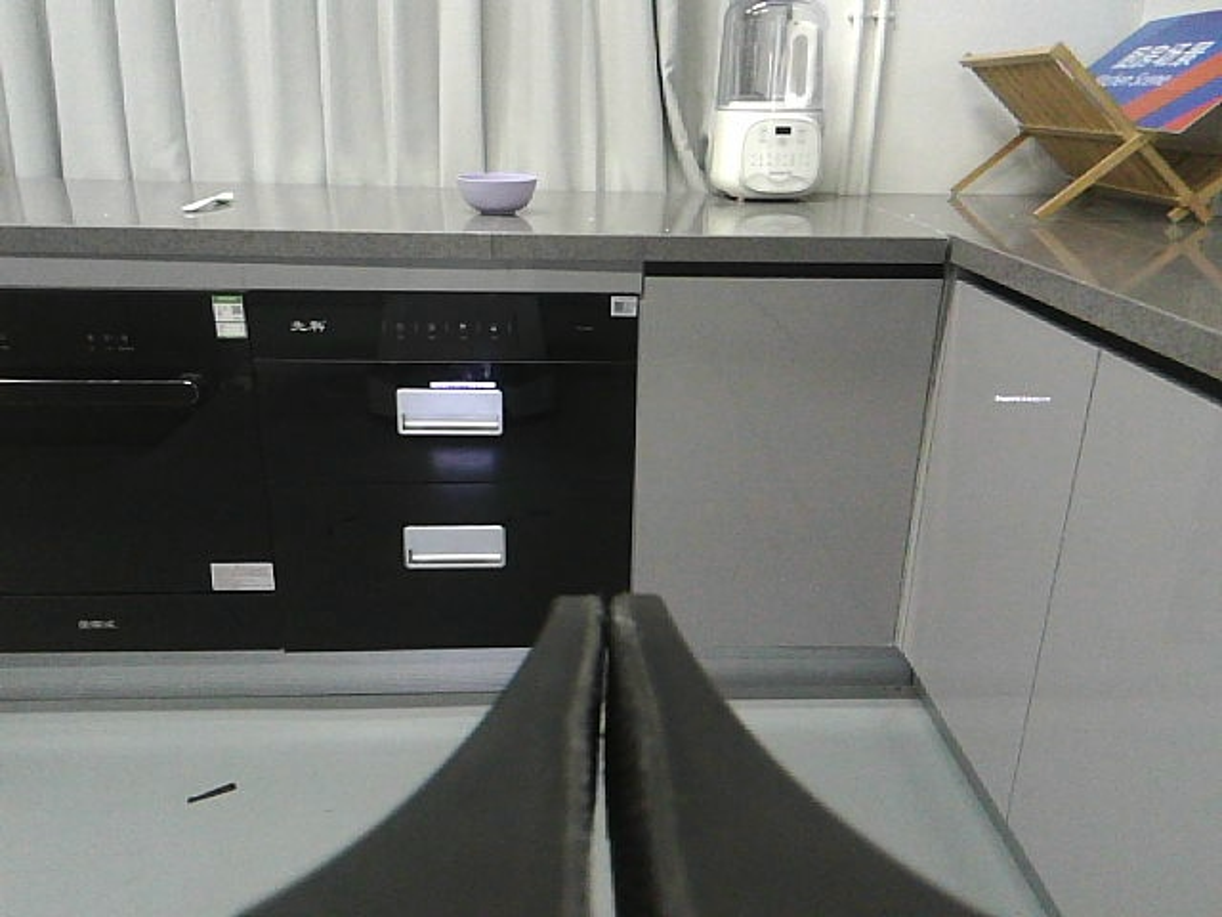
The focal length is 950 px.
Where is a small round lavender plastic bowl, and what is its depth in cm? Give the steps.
Location: (493, 191)
Endpoints: (461, 193), (531, 193)
Span in the image = 531 - 461 = 70 px
Physical span ≈ 11.4 cm
Depth = focal length · physical span / span in the image = 950 · 11.4 / 70 = 154.7 cm
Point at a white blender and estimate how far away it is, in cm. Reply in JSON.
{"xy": [766, 138], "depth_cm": 175.3}
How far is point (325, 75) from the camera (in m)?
1.869
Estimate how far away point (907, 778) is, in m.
1.495
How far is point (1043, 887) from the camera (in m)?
1.145
